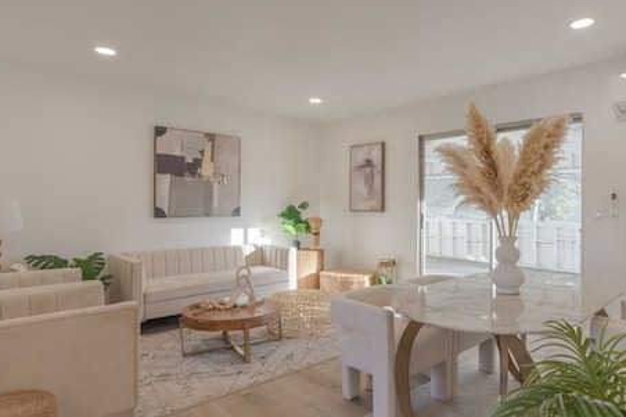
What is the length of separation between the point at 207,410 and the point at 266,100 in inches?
146

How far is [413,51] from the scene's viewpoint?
10.8 feet

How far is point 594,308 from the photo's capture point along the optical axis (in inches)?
70.6

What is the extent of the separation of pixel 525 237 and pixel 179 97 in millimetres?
4396

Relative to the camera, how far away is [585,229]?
348 cm

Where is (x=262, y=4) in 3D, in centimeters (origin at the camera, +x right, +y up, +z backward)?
(-32, 134, -264)

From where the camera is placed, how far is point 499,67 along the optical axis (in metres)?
3.54

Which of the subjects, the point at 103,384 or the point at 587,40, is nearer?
the point at 103,384

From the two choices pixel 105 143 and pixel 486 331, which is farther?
pixel 105 143

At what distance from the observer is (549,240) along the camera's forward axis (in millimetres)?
3902

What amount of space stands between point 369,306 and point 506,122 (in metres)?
2.96

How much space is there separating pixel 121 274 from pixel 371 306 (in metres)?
2.94

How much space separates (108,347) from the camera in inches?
89.3

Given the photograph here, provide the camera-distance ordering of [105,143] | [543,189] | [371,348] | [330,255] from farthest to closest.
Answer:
[330,255]
[105,143]
[371,348]
[543,189]

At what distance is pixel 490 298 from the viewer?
2.03 metres

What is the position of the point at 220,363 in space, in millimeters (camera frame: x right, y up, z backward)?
(-717, -1250, -3333)

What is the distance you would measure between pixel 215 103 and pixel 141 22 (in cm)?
232

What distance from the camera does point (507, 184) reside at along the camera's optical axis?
74.0 inches

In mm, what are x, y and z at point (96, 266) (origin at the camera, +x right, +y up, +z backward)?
(-2092, -569, -4216)

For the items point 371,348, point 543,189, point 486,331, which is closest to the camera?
point 486,331

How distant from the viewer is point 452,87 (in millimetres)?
4291

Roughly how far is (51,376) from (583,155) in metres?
4.27

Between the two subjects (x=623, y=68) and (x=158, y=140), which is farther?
(x=158, y=140)
